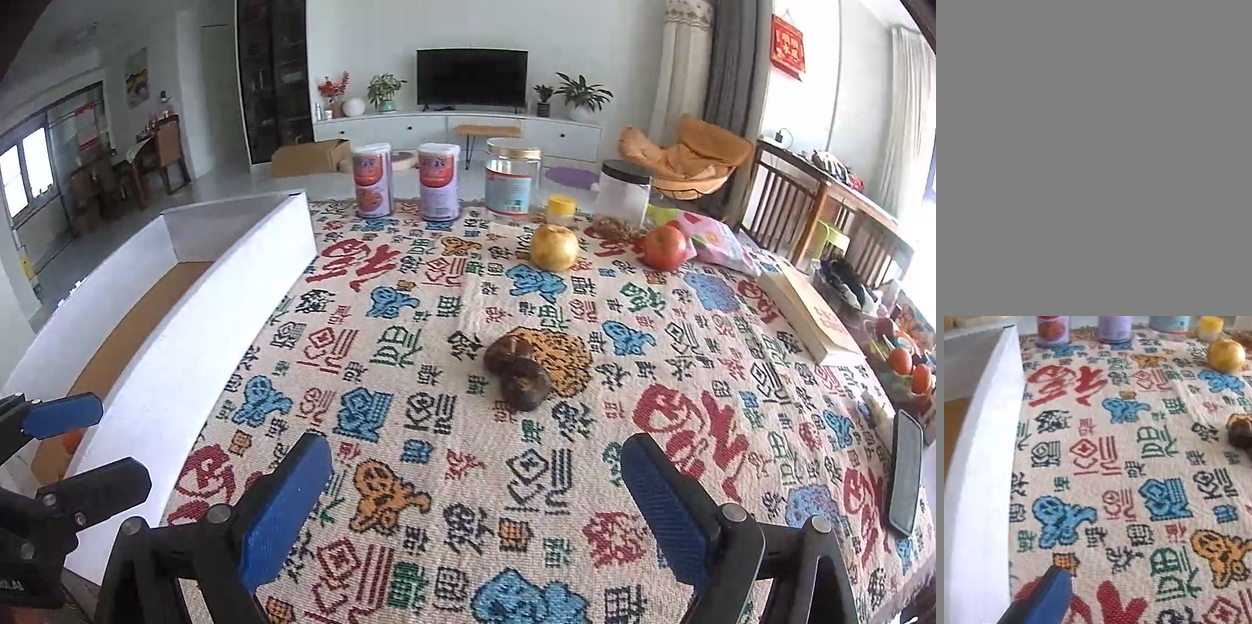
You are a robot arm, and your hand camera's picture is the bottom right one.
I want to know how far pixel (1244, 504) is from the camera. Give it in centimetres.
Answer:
approx. 26.9 centimetres
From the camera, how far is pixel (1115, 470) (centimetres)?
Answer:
approx. 31.2 centimetres
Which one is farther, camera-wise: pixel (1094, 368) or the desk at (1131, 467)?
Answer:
pixel (1094, 368)
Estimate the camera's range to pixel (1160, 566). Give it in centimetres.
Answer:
approx. 23.6 centimetres
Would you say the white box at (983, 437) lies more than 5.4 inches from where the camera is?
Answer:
yes
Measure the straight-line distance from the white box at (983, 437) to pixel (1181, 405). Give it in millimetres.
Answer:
approx. 259 millimetres
